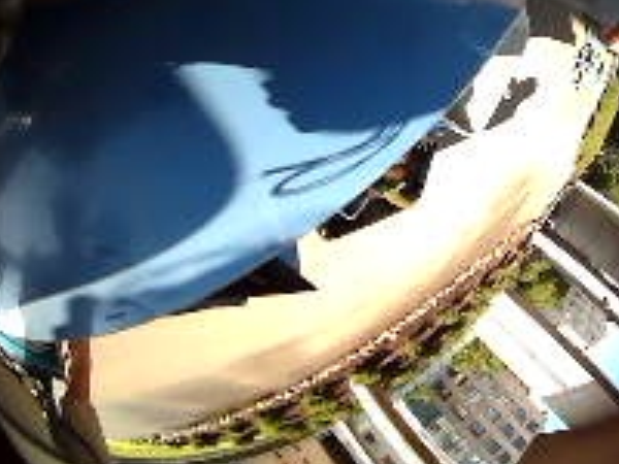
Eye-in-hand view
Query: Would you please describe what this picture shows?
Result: The picture shows a tilted, brightly lit view in which a shiny blue curved surface fills the upper left, with a pale tan band, a row of greenery and light-coloured structures curving beneath it.
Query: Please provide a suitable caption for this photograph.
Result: A glossy dark blue surface curves above a sunlit tan strip bordered by greenery.
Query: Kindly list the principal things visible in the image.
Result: Glossy blue surface, tan strip, green plants, pale slanted structures, grid-patterned area
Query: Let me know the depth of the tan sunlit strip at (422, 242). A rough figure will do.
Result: It's 2.2 meters away.
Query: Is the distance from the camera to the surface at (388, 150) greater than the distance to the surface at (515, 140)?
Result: No.
